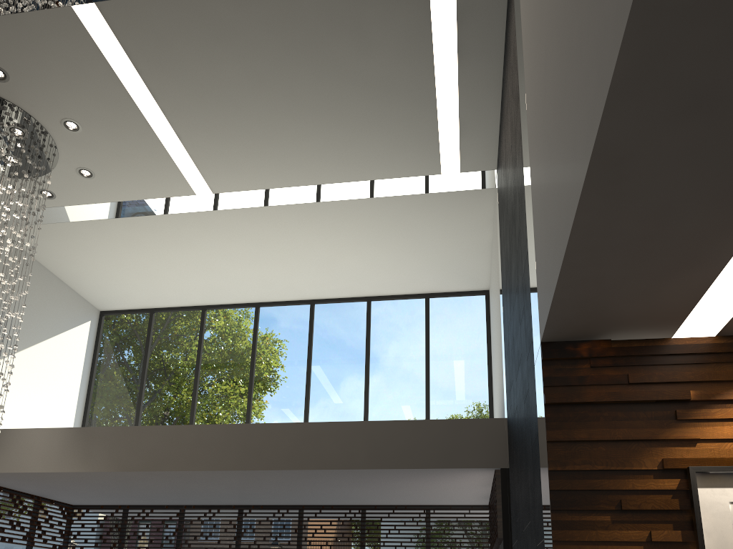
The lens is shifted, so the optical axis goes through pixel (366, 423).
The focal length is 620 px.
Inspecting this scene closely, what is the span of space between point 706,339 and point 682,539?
3.21ft

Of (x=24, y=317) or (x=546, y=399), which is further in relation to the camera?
(x=24, y=317)

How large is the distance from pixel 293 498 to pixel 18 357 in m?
4.06

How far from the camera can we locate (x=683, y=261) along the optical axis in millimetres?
2340

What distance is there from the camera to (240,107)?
5.75 m

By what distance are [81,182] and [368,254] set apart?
3463mm

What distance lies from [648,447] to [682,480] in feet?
0.67

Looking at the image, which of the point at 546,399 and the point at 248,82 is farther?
the point at 248,82

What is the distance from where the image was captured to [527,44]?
3.41 m

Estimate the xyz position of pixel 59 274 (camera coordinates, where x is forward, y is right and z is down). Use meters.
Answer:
(8.83, -4.40, -2.12)

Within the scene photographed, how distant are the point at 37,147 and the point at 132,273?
2781 mm

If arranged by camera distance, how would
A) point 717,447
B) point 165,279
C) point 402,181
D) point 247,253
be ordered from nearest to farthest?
point 717,447, point 402,181, point 247,253, point 165,279

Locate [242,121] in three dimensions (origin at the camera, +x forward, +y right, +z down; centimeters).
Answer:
(592, -119, -289)

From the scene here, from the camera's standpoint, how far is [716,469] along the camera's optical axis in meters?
2.74

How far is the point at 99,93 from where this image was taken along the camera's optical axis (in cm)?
563

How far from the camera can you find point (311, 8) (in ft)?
15.7

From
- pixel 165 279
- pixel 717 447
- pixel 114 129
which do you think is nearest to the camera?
pixel 717 447

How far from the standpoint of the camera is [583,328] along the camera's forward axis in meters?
2.92

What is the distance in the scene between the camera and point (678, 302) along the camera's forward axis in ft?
8.71

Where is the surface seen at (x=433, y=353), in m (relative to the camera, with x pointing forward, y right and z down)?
(8.82, 0.96, -0.99)

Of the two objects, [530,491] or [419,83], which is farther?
[419,83]

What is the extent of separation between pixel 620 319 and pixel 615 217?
833 mm

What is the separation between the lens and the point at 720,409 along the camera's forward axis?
9.33 ft
